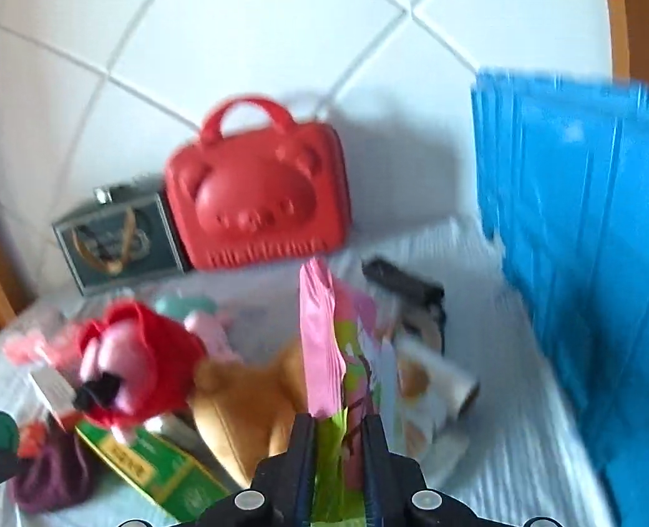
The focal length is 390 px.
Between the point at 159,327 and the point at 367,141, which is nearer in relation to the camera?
the point at 159,327

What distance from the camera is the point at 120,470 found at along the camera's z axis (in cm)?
27.4

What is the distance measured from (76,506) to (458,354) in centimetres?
47.1

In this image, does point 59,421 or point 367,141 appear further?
point 367,141

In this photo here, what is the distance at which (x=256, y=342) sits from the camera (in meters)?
0.502

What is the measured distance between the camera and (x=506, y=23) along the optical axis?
1.970ft

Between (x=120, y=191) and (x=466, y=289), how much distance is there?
0.633 metres

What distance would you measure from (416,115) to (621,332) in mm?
620

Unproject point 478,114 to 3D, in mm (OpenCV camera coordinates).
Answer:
(201, -207, 461)

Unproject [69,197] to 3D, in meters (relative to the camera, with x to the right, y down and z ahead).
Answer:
(-0.581, -0.175, 0.738)

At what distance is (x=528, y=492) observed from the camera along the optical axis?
9.87 inches

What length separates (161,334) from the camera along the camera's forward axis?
282mm

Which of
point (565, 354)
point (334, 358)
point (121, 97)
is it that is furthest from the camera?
point (121, 97)

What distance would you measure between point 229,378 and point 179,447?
112 millimetres

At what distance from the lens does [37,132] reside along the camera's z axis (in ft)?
2.166

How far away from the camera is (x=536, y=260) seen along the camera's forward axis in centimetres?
31.2

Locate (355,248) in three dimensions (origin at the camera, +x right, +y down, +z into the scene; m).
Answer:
(0.056, -0.028, 0.703)

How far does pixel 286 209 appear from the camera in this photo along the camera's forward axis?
60.6 centimetres

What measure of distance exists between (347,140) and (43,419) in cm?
68.3

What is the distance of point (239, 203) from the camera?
1.952 ft

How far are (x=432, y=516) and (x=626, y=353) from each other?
18.5 cm

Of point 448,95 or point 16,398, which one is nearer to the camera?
point 16,398

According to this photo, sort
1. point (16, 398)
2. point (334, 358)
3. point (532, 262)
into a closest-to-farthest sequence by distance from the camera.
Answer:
1. point (334, 358)
2. point (532, 262)
3. point (16, 398)
